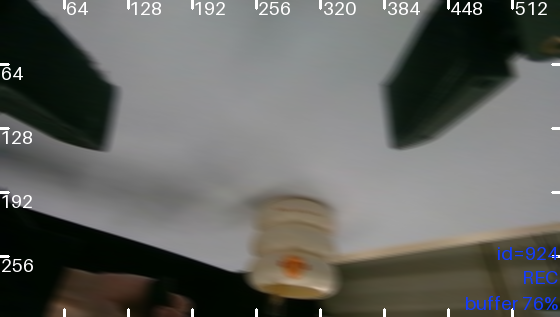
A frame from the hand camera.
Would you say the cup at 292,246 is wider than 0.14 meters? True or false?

false

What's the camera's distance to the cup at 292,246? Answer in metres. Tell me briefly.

The z-distance from the camera to the cup at 292,246 is 0.312 meters.

